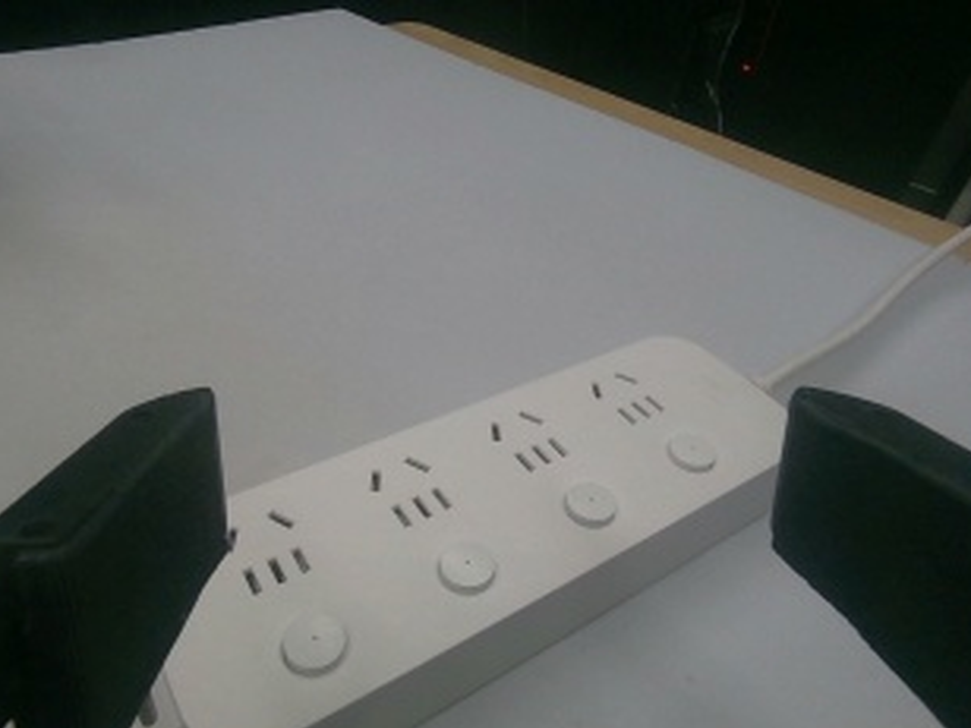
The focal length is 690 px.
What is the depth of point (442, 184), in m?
0.413
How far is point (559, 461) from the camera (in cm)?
20.4
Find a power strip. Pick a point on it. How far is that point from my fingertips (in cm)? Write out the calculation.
Where the fingertips would meet: pixel (478, 417), depth ≈ 11.2 cm
Power strip: pixel (433, 553), depth ≈ 17.7 cm
Forward = object depth − fingertip depth = 17.7 − 11.2 = 6.5 cm
Right of the fingertips ≈ -0.7 cm
Down from the fingertips ≈ 3.9 cm
Distance = √(forward² + right² + down²) = √(6.5² + (-0.7)² + 3.9²) = 7.6 cm
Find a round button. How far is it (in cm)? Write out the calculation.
Pixel: (316, 635)
Edge pixels: (282, 646), (345, 646)
Apparent span = 345 − 282 = 63 px
Real span ≈ 1.4 cm
Depth = focal length × real span ÷ apparent span = 690 × 1.4 ÷ 63 = 15.3 cm
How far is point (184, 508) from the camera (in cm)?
8.2
